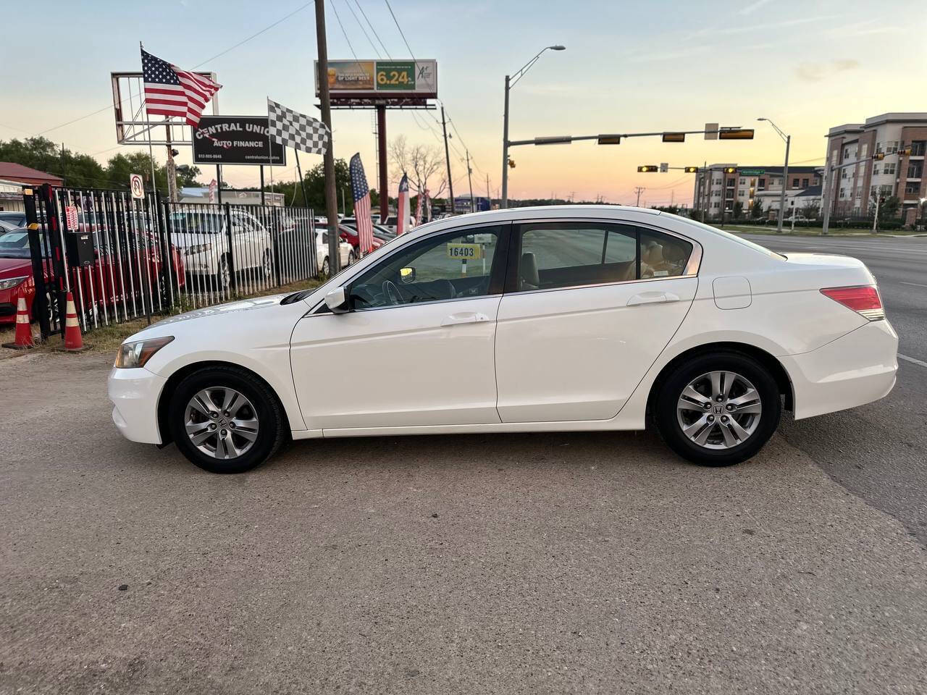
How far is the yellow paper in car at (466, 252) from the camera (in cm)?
427.3
